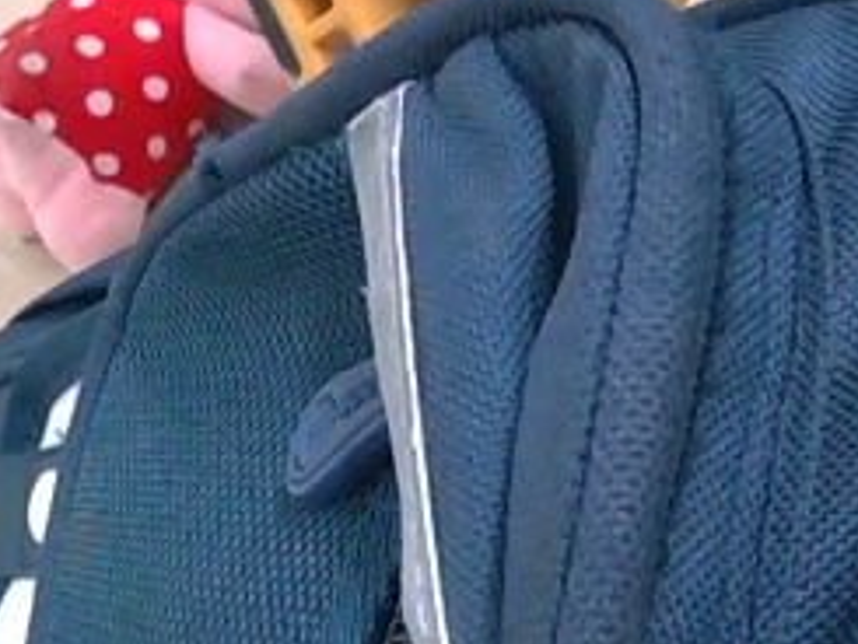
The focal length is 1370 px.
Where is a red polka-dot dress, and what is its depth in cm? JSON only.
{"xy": [92, 64], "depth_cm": 44.8}
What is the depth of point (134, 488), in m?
0.138
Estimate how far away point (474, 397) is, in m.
0.098
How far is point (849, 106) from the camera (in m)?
0.119
